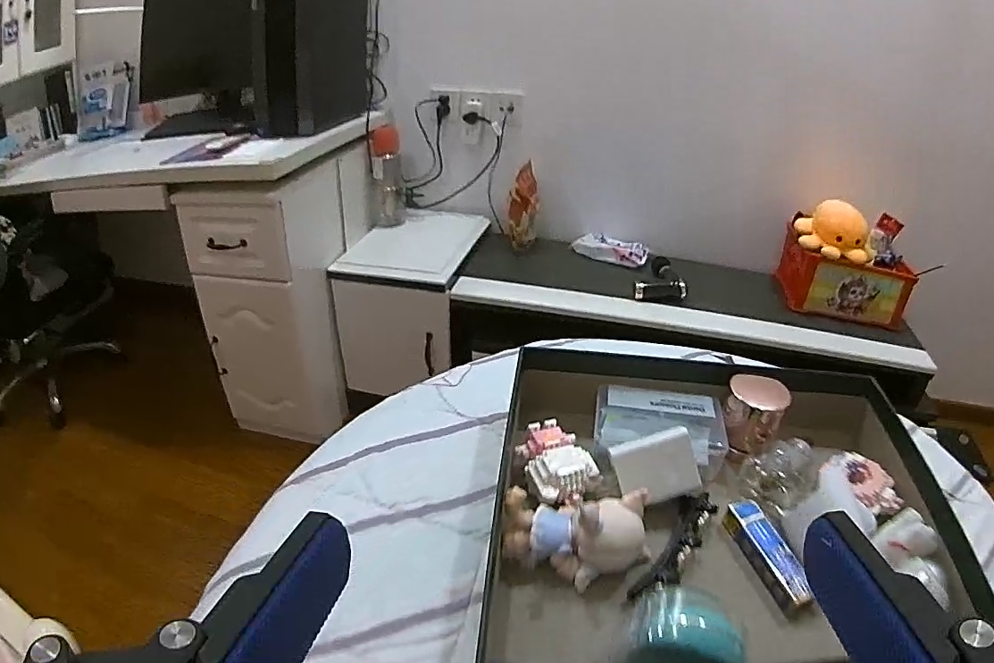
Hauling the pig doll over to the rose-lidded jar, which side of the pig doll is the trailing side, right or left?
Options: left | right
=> left
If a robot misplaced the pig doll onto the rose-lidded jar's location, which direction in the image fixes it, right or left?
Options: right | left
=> left
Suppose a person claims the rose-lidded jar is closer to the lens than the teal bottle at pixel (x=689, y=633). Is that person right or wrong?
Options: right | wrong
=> wrong
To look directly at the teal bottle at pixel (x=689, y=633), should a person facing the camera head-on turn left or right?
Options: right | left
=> left
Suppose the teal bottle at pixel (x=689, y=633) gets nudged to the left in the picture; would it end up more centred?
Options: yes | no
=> yes
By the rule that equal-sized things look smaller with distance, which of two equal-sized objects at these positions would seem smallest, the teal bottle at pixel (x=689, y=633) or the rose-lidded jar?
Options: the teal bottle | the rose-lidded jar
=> the rose-lidded jar
